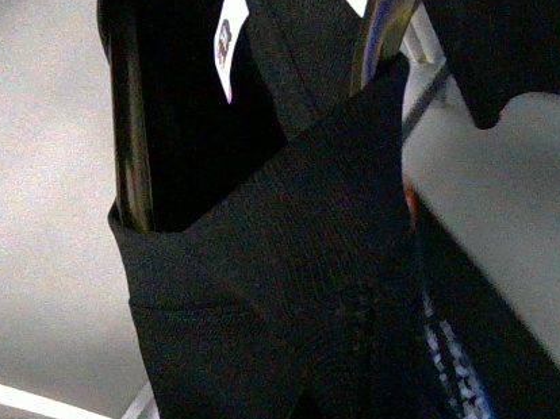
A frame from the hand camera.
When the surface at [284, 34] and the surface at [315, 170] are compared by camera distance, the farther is the surface at [284, 34].
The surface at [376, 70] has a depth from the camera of 7.3 centimetres.
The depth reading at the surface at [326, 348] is 6.7 centimetres.
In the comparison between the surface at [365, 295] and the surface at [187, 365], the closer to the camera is the surface at [365, 295].
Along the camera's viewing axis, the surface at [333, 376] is 6.9 centimetres out.
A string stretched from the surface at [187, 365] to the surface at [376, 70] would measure 7.7 centimetres.
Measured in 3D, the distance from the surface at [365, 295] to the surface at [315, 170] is 1.6 centimetres.
